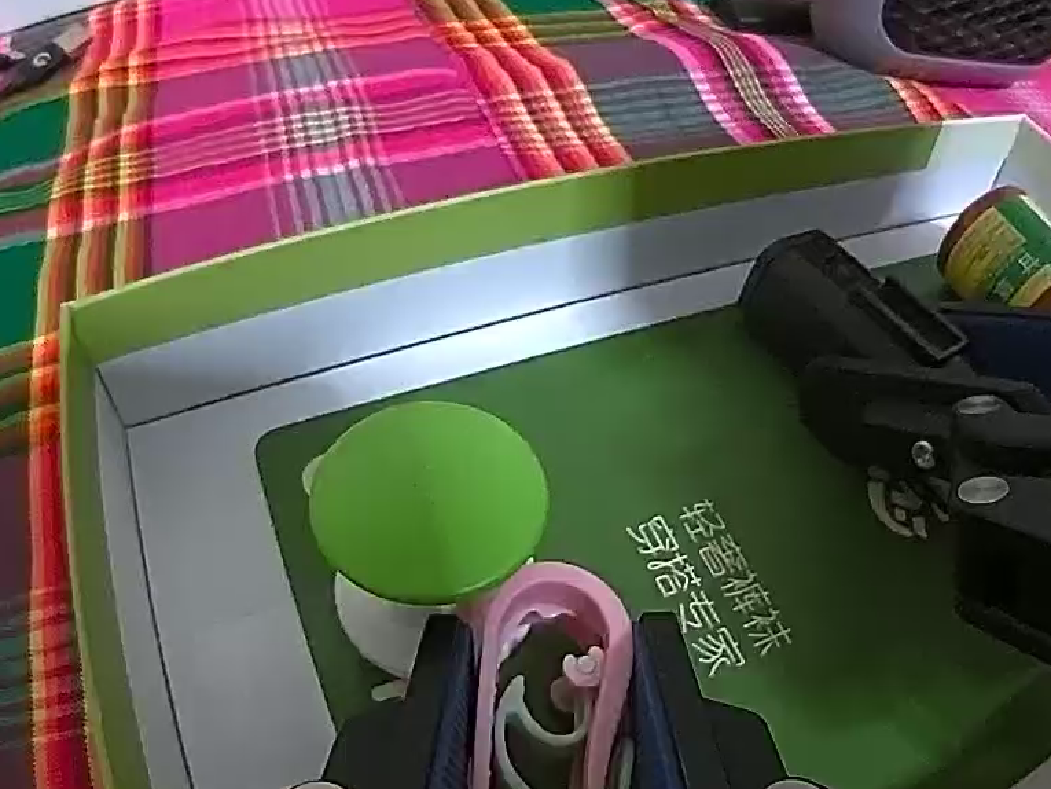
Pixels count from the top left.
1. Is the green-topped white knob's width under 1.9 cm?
no
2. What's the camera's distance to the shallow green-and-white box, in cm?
13.4 cm
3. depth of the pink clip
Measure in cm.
11.8 cm
